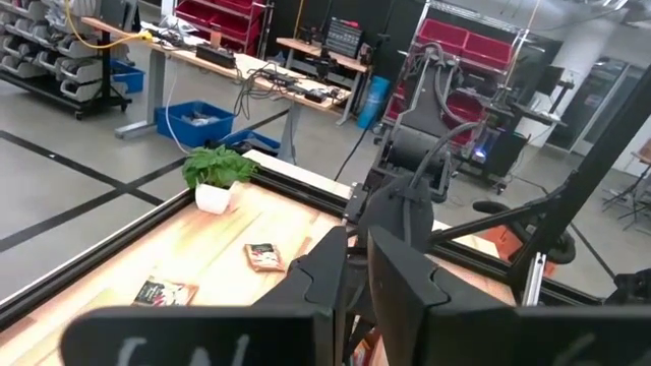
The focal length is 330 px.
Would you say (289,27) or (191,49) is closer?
(191,49)

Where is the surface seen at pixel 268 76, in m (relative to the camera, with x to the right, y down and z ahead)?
(-0.398, -0.724, 2.179)

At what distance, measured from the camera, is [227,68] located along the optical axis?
212.3 centimetres

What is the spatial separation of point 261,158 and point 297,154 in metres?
2.290

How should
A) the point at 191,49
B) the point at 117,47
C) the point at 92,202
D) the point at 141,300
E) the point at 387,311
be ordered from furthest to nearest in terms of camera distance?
the point at 117,47, the point at 191,49, the point at 92,202, the point at 141,300, the point at 387,311

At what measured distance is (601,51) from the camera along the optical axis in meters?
3.939

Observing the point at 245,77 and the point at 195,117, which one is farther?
the point at 195,117

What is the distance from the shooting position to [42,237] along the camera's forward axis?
1.567m

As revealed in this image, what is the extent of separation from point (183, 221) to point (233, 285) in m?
0.188

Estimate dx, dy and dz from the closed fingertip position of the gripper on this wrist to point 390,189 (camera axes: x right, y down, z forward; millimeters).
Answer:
(43, -16, 175)

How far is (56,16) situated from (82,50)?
242 mm

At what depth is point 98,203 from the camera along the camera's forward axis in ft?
6.129

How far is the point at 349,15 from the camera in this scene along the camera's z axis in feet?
14.449

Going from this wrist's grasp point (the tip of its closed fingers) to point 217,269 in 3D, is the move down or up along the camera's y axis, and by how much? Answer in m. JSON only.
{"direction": "down", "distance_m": 0.122}

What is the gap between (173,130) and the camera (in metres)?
2.713

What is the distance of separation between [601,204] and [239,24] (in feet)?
18.606

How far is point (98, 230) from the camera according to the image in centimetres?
170.2

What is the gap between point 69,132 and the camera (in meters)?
2.429

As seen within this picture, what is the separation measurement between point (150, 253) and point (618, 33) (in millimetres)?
5340

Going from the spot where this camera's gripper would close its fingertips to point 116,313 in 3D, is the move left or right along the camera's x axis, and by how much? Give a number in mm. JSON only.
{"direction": "left", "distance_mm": 33}

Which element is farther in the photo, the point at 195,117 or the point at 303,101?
the point at 195,117

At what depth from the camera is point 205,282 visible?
1.726 ft

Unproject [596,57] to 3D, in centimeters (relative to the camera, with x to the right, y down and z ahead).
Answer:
(326.0, -156.2, 395.8)

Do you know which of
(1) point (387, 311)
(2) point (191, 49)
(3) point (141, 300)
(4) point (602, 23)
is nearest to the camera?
(1) point (387, 311)

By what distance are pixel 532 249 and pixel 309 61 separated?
13.015 ft

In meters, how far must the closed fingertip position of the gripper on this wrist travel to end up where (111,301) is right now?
0.481

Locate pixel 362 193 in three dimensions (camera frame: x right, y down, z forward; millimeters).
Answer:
(93, 21, 889)
